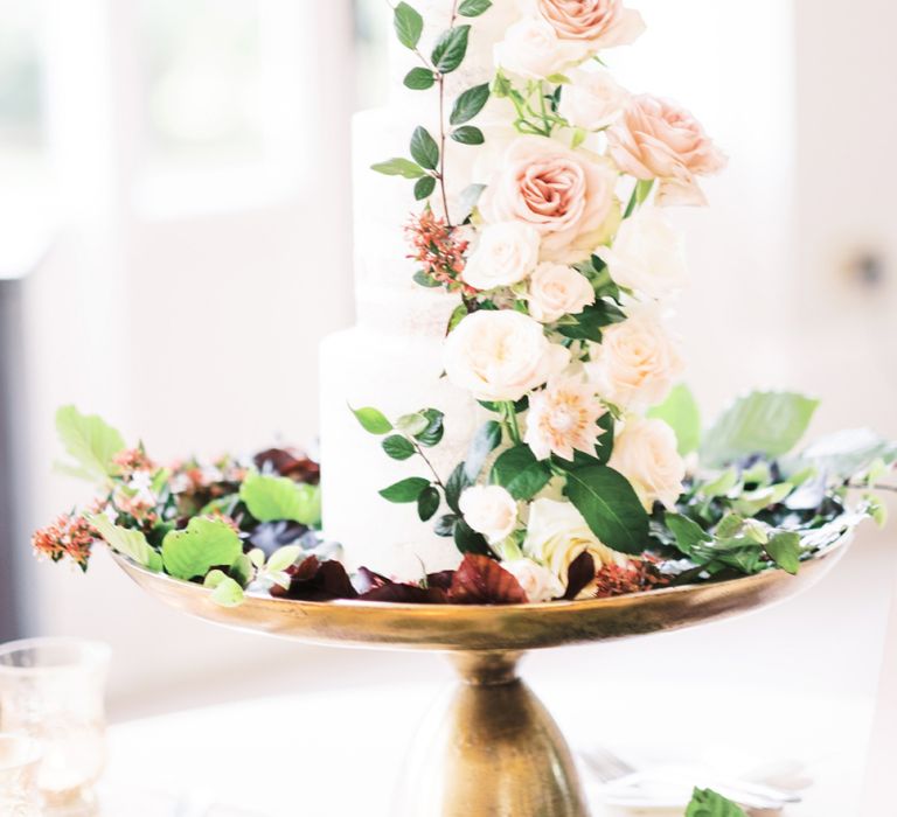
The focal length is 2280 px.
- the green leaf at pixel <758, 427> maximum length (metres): 0.1
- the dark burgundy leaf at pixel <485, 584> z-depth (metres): 1.3
